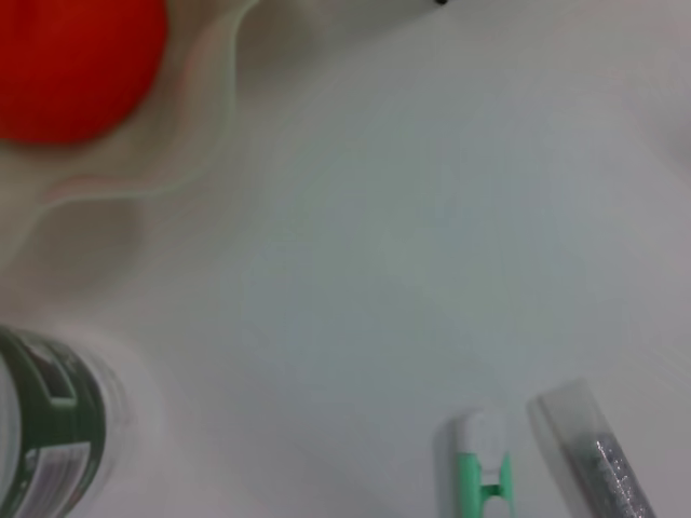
<question>What's the camera depth reading for the surface at x=626, y=35 in inches?</question>
<answer>Roughly 9.7 in.</answer>
<question>If I'm looking through this camera, how far away is the surface at x=282, y=195 in inches?</question>
<answer>Roughly 9.1 in.</answer>
<question>From this vantage point, how far off is the surface at x=513, y=460 in inches?</question>
<answer>Roughly 8.4 in.</answer>
